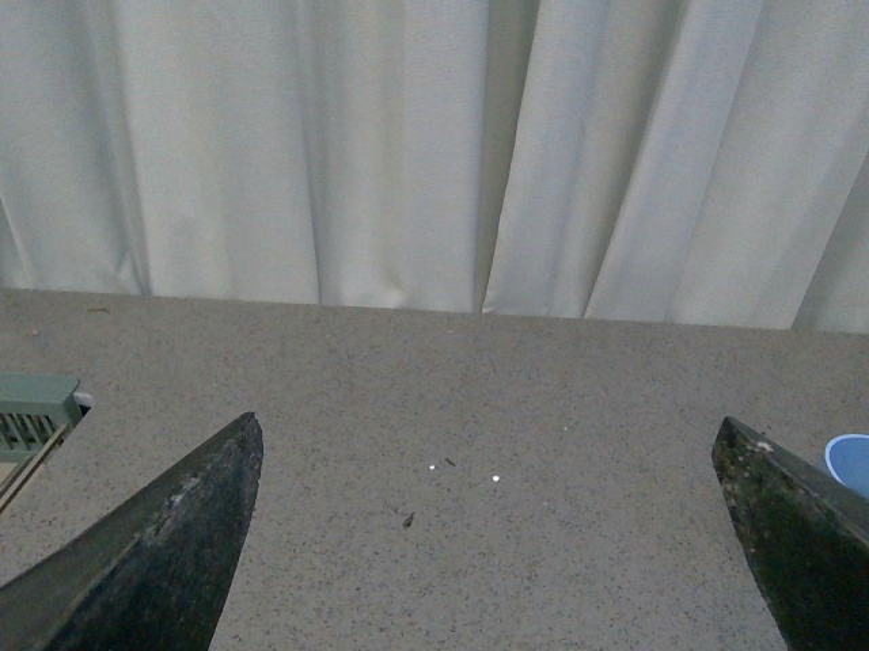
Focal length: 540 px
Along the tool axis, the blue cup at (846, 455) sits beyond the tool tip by 19.7 centimetres.
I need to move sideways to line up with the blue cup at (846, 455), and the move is 27.2 centimetres to the right.
